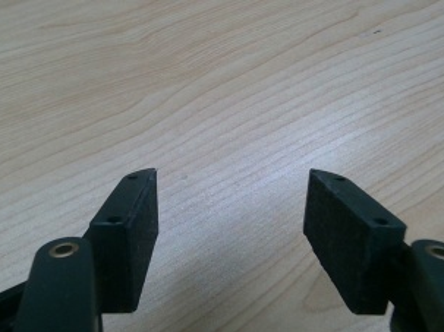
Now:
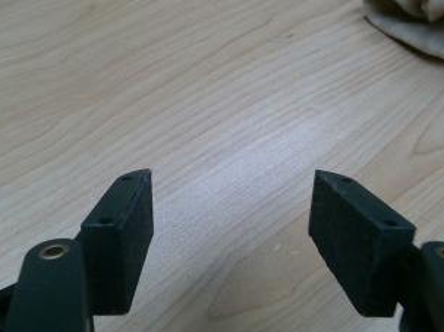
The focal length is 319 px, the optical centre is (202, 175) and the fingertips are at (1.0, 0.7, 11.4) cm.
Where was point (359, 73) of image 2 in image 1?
out of view
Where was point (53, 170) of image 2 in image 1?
[138, 146]
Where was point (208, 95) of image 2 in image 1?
[295, 85]
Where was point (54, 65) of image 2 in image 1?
[137, 41]
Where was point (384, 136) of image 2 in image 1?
out of view
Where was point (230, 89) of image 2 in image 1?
[318, 81]
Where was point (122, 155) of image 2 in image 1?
[208, 137]
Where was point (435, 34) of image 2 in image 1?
out of view
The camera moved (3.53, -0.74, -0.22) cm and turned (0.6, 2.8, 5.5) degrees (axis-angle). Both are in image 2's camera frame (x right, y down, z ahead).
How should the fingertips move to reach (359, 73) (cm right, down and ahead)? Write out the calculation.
Match in image 1: out of view, so can't triangulate
Depth by eye ≈ 19.1 cm
Right of the camera = (x - centre x) · depth / focal length = (359 - 202) · 19.1 / 319 = 9.4 cm
Down from the camera = (y - centre y) · depth / focal length = (73 - 175) · 19.1 / 319 = -6.1 cm
From the fingertips = (right, down, depth) - fingertips = (9.4, -6.1, 19.1) - (1.0, 0.7, 11.4) = (8.4, -6.8, 7.7) cm
Is that point where the fingertips would close? no
